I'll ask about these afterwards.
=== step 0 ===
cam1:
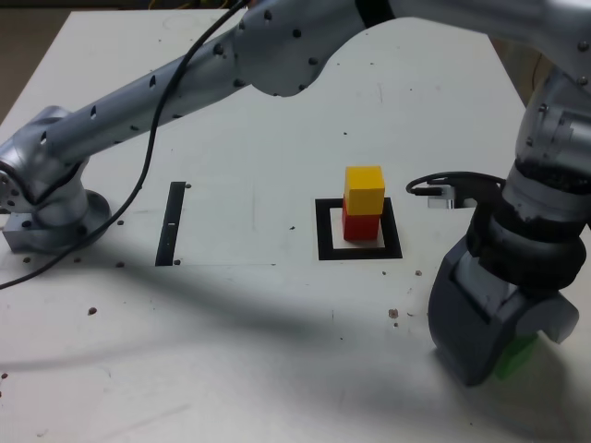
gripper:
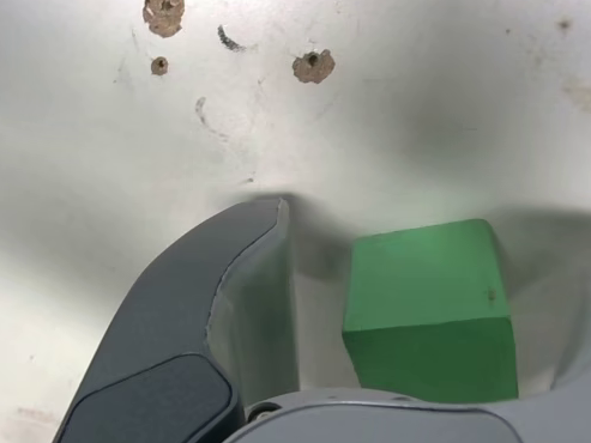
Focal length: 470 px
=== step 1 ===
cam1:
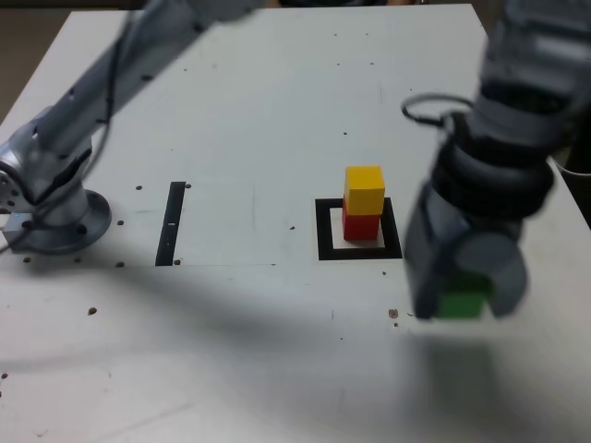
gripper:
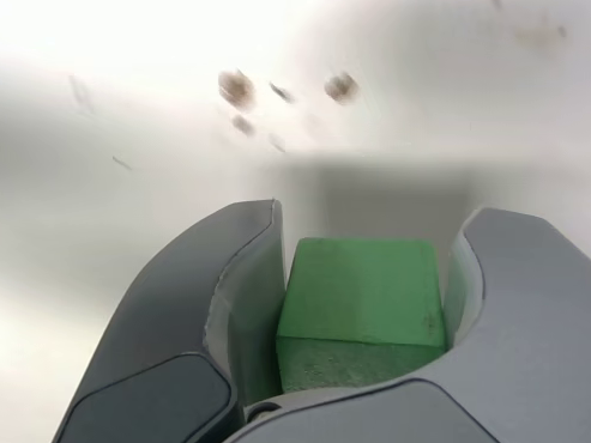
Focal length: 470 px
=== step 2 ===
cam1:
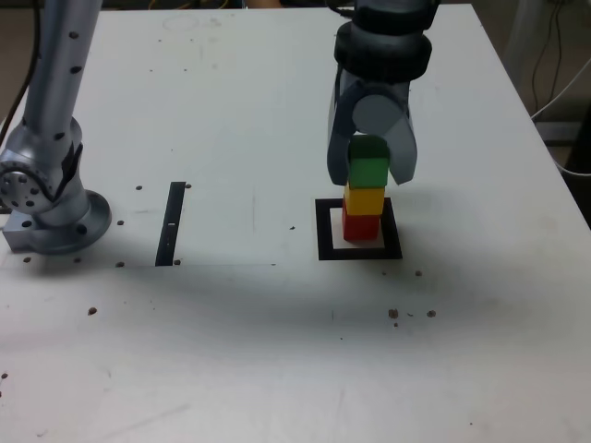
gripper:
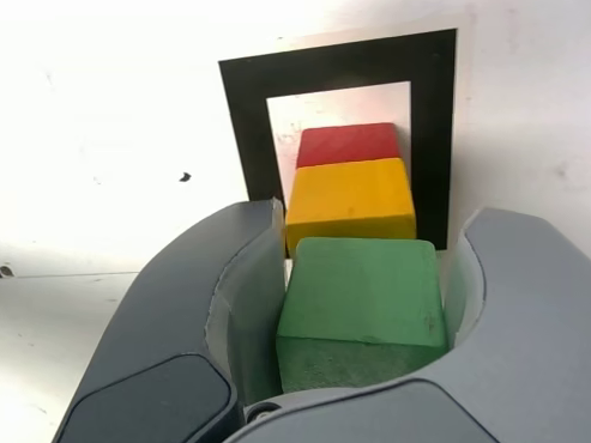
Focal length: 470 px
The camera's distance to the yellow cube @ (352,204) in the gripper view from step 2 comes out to 15.3 cm.
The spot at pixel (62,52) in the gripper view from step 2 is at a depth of 20.7 cm.
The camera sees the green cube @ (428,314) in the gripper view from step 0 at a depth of 11.0 cm.
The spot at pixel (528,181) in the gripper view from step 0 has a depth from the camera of 12.9 cm.
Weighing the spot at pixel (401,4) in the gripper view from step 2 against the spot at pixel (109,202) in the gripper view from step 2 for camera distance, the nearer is the spot at pixel (401,4) in the gripper view from step 2.
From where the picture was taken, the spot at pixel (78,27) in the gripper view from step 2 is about 20.0 cm away.
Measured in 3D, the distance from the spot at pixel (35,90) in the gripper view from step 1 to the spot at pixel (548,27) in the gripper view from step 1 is 19.1 cm.
